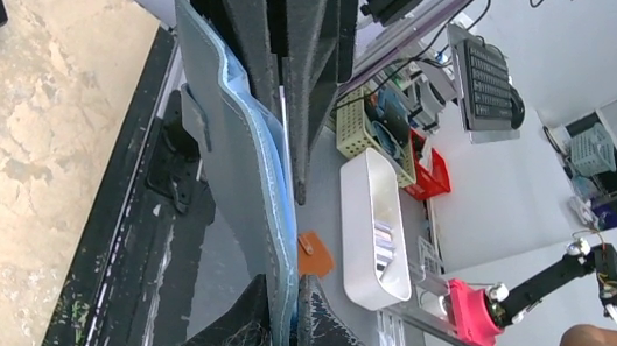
I need the distance between the fingertips and the blue leather @ (250,160). Give it in meters. Answer in a sentence.
Distance is 0.044 m.
